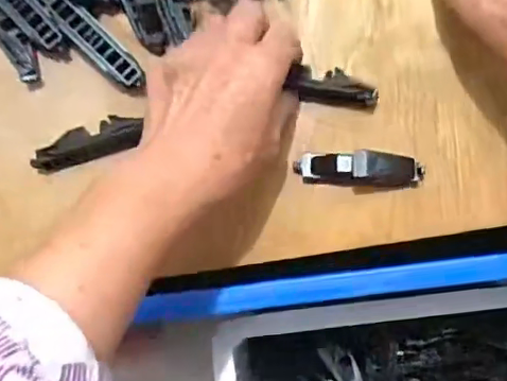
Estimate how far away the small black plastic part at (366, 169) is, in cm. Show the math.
Edge pixels: (293, 164), (424, 173)
Physical span ≈ 8.5 cm
Span in pixels = √((424 - 293)² + (173 - 164)²) = 131 px
Focal length ≈ 590 px
Distance = focal length × physical span / span in pixels = 590 × 8.5 / 131 = 38.3 cm
